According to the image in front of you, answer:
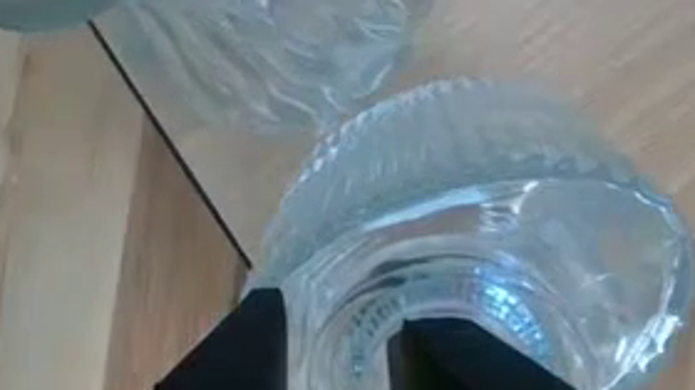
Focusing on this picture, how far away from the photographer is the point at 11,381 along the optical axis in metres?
0.27

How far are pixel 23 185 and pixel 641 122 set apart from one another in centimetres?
19.5

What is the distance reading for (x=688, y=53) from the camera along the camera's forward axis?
17.4cm

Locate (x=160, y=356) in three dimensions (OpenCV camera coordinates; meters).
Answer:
(-0.061, 0.052, 0.257)

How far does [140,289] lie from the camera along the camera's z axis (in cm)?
25.8

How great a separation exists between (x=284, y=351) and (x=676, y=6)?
12.7 cm

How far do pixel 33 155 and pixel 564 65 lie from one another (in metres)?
0.18

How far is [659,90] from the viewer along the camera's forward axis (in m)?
0.17

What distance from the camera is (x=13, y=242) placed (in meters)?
0.27

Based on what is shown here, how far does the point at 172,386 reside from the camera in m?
0.07

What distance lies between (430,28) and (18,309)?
17.5 centimetres

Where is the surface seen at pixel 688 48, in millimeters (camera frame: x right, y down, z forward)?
(69, -30, 174)

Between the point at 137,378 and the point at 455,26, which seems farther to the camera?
the point at 137,378

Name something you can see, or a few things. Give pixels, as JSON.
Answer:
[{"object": "clear vase", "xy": [490, 272]}]

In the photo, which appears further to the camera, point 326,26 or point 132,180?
point 132,180

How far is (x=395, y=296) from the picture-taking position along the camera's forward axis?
110 millimetres

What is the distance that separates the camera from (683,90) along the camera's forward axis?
174 mm

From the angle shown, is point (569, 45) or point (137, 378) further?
point (137, 378)
